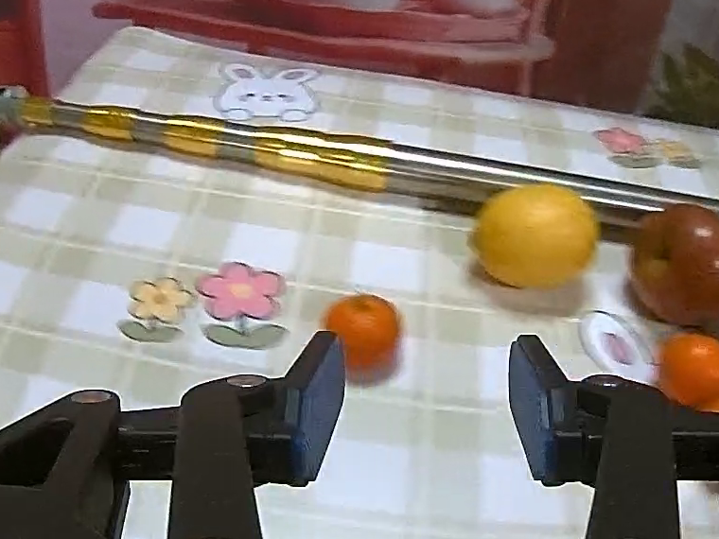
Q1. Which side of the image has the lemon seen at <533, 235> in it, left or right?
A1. right

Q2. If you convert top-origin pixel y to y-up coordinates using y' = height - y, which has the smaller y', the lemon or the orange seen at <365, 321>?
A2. the orange

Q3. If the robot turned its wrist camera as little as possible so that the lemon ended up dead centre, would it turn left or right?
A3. right

